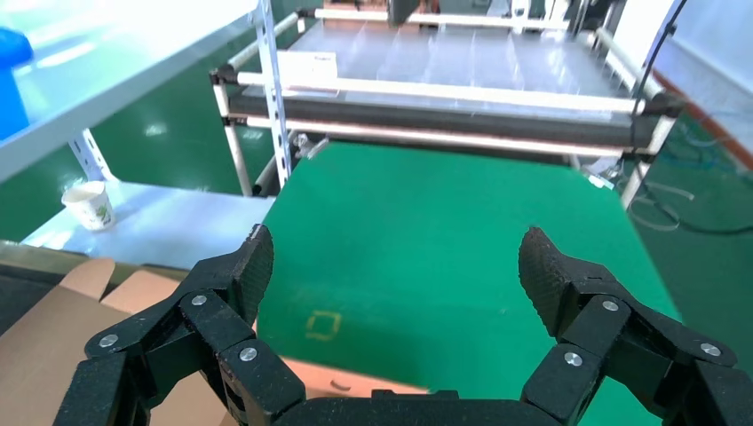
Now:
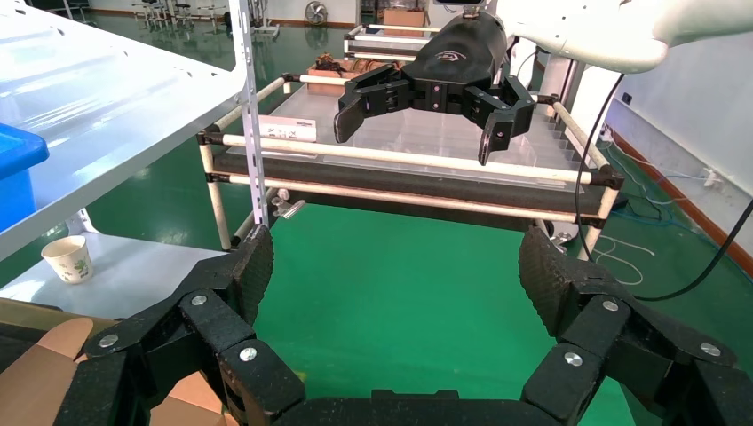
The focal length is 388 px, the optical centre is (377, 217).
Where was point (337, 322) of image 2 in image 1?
[371, 263]
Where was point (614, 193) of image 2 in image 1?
[671, 122]
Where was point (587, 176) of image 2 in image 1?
[640, 103]
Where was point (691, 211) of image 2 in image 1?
[738, 151]
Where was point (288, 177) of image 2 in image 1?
[308, 117]
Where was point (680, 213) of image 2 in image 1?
[724, 154]
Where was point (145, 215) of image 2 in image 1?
[164, 167]
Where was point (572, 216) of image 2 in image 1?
[619, 151]
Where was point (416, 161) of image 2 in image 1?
[447, 94]
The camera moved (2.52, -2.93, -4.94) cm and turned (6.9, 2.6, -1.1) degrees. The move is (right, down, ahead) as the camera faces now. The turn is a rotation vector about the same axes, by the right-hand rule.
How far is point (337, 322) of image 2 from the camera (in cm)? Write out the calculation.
Same point in image 1: (371, 263)
Lens distortion: small
With the camera's turn undone = (371, 263) rotated by (-6.9, -2.6, 1.1) degrees = (352, 311)
Parallax in x = 352 − 337 = 15 px
Pixels from centre = 352 − 377 = -25 px
Depth = (focal length × move right − pixels from centre × move ahead) ÷ parallax = (388 × 2.52 − (-25) × (-4.94)) ÷ 15 = (977.76 − 123.5) ÷ 15 = 854.26 ÷ 15 = 57.0 cm
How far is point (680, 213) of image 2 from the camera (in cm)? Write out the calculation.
Same point in image 1: (724, 154)
Lens distortion: small
With the camera's turn undone = (724, 154) rotated by (-6.9, -2.6, 1.1) degrees = (691, 209)
Parallax in x = 691 − 680 = 11 px
Pixels from centre = 691 − 377 = 314 px
Depth = (focal length × move right − pixels from centre × move ahead) ÷ parallax = (388 × 2.52 − 314 × (-4.94)) ÷ 11 = (977.76 − (-1551.16)) ÷ 11 = 2528.92 ÷ 11 = 229.9 cm
